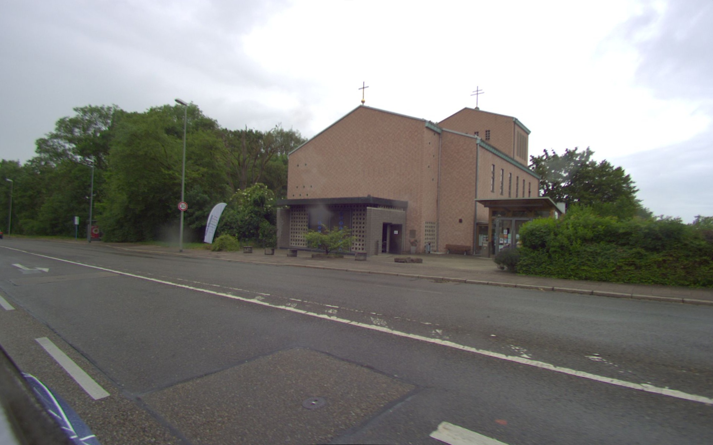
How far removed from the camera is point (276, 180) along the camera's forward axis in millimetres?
53798

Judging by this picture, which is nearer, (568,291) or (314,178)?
(568,291)

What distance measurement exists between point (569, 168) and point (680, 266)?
52304 mm

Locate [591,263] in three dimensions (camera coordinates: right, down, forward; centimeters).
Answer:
(779, 134, 1200)

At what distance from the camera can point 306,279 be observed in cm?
1132

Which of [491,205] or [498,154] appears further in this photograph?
[498,154]

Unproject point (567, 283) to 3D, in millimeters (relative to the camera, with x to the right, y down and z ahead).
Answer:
(6584, 1830, 11236)

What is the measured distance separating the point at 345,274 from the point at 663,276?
9.86 metres

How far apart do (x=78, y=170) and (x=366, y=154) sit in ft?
151

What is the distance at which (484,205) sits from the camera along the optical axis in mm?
29571

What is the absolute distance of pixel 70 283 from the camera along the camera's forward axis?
10.1 meters

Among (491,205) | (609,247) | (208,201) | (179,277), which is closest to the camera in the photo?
(179,277)

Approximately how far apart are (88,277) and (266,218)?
23.4m

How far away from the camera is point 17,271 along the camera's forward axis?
12836 millimetres

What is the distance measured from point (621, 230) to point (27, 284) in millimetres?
17831

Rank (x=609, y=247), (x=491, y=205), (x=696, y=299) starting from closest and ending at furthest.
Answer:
(x=696, y=299)
(x=609, y=247)
(x=491, y=205)

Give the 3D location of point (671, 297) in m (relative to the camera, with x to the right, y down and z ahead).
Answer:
(7.59, 1.77, 8.78)

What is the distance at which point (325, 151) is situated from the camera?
34.0 meters

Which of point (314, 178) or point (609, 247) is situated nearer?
point (609, 247)

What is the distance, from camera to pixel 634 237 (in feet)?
38.4

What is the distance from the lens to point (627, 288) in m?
10.2

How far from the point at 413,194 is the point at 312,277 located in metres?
17.8

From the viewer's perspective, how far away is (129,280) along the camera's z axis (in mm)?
10293
